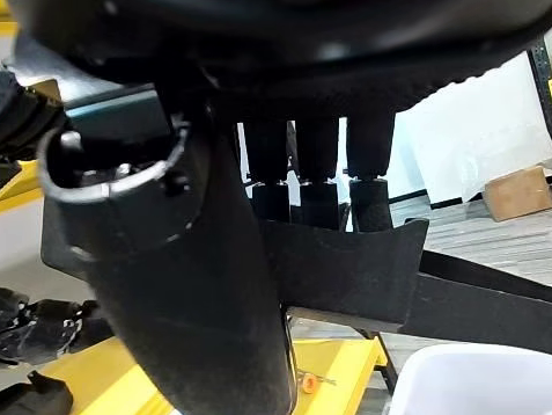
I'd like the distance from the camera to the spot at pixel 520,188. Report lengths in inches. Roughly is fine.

Around 58 inches

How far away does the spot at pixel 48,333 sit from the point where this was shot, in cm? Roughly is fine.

Around 17 centimeters

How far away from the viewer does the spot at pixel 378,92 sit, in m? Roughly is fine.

Around 0.06 meters

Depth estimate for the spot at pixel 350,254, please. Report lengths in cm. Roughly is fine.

Around 9 centimeters

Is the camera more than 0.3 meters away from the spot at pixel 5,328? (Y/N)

N

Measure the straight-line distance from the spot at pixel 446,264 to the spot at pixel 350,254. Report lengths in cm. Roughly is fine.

Around 6 centimeters

